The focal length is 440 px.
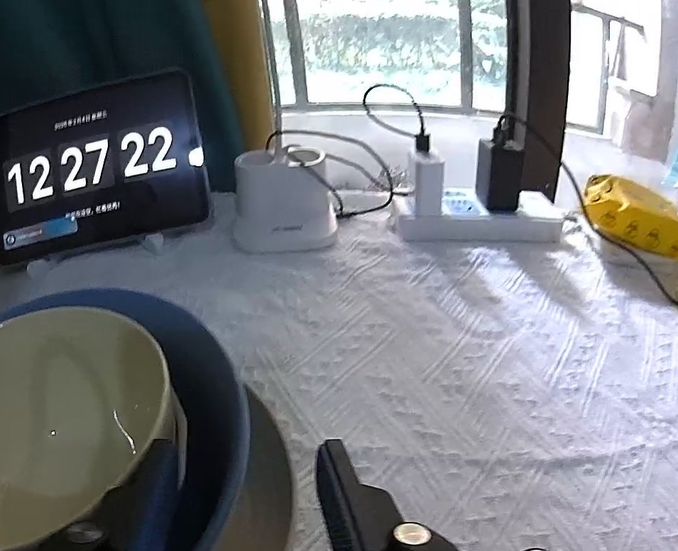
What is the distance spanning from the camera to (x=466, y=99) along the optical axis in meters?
1.889

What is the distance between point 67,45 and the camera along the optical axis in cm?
37.6

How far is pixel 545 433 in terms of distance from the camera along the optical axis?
24.1cm

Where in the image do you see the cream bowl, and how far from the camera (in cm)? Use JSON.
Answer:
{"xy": [25, 432], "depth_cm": 14.6}

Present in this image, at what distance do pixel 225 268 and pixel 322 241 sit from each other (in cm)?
9.5

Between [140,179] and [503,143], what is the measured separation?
0.366 meters

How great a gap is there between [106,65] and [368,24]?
161.7cm

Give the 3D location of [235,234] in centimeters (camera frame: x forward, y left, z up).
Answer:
(42.1, 10.0, 4.1)

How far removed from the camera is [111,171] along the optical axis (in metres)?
0.398

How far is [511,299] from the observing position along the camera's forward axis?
0.352 meters

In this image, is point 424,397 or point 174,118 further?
point 174,118

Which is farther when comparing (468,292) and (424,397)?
(468,292)

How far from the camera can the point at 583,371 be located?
283 millimetres

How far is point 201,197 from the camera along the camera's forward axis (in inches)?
16.75

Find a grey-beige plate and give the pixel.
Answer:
(253, 539)

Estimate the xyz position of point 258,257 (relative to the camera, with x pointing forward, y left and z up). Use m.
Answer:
(0.399, 0.073, 0.017)

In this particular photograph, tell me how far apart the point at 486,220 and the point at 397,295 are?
0.142 meters

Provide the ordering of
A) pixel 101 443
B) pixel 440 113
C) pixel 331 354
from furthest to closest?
pixel 440 113 > pixel 331 354 > pixel 101 443

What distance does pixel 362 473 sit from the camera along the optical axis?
22.0 centimetres
